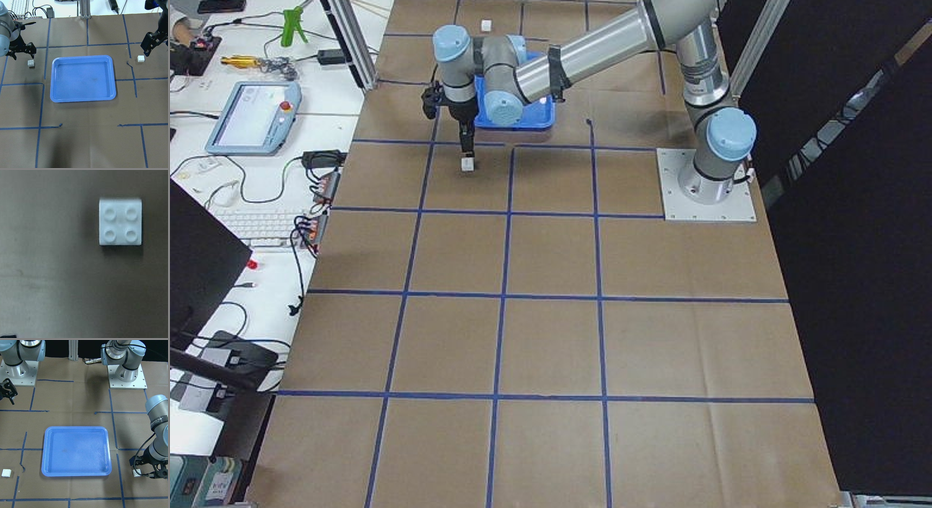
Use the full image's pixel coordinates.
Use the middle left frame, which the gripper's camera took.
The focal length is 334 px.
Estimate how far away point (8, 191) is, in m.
0.266
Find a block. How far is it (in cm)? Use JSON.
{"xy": [122, 223], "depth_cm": 25.8}
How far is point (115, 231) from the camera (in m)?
0.259
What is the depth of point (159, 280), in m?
0.270
